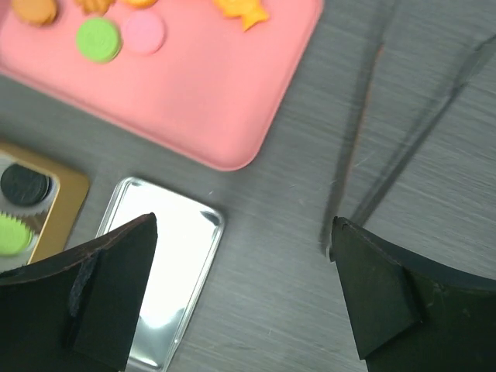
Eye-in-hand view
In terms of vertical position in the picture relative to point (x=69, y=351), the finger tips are further up.
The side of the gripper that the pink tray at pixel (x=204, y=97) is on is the left.
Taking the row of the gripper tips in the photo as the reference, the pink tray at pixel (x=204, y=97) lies above it.
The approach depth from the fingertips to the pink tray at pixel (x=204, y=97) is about 0.192 meters.
